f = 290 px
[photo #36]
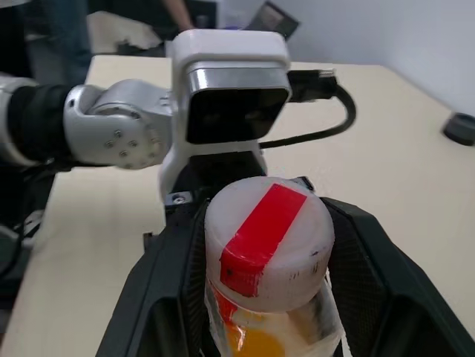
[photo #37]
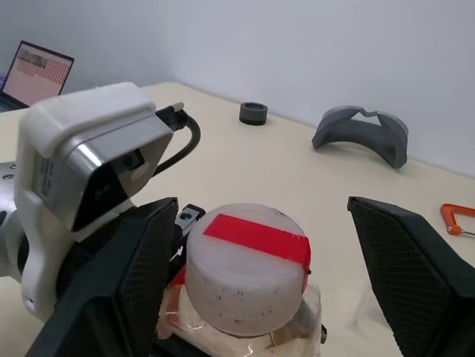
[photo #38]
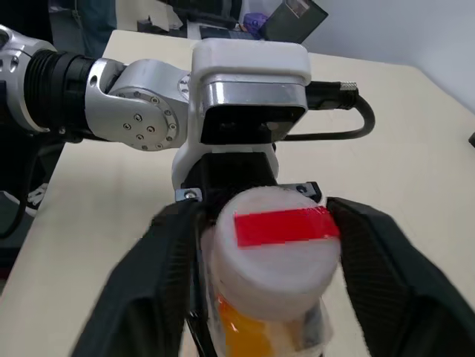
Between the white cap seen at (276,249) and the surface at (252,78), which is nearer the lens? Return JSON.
{"answer": "white cap seen at (276,249)"}
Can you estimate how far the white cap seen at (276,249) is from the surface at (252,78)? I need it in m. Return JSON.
{"answer_m": 0.06}
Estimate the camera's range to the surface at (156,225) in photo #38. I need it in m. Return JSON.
{"answer_m": 0.08}
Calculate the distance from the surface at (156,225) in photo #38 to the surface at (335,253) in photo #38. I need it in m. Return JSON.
{"answer_m": 0.05}
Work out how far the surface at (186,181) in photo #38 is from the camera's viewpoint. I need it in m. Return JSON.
{"answer_m": 0.16}
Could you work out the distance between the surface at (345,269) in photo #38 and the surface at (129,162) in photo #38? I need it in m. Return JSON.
{"answer_m": 0.30}
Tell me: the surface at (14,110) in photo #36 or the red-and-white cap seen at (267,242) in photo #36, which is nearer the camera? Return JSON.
{"answer": "red-and-white cap seen at (267,242) in photo #36"}
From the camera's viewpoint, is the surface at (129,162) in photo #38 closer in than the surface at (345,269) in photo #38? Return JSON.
{"answer": false}
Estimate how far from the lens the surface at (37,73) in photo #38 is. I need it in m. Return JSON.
{"answer_m": 0.20}
